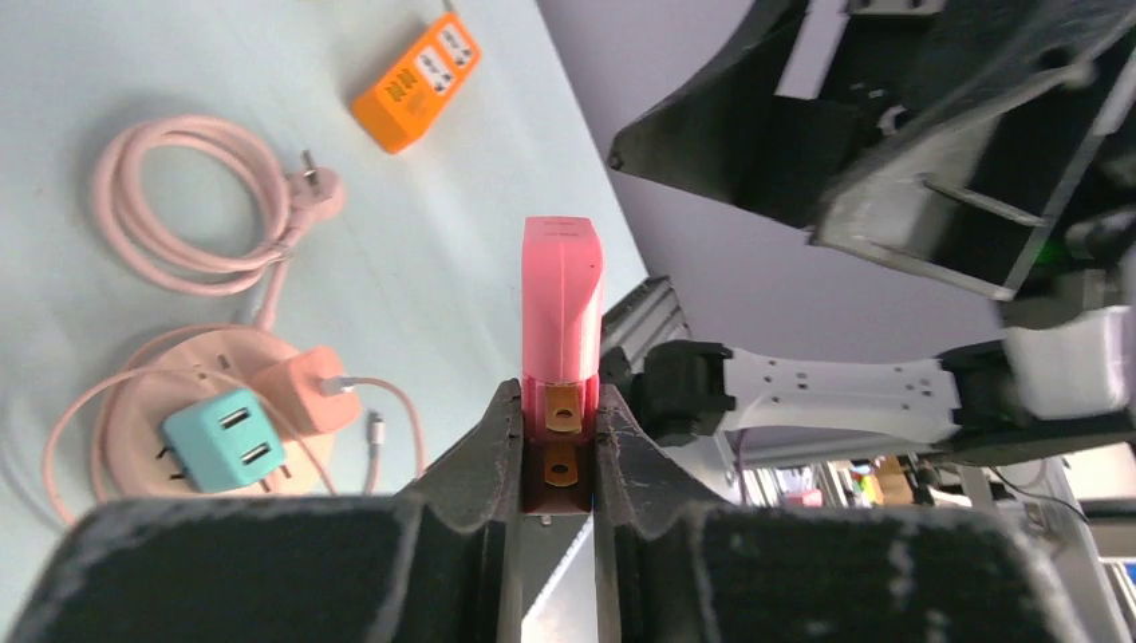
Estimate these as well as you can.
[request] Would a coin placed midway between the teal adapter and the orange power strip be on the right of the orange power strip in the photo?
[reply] no
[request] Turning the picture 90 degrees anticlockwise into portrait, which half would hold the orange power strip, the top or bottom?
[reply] bottom
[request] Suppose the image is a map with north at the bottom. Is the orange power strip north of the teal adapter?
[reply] no
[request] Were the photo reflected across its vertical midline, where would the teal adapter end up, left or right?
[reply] right
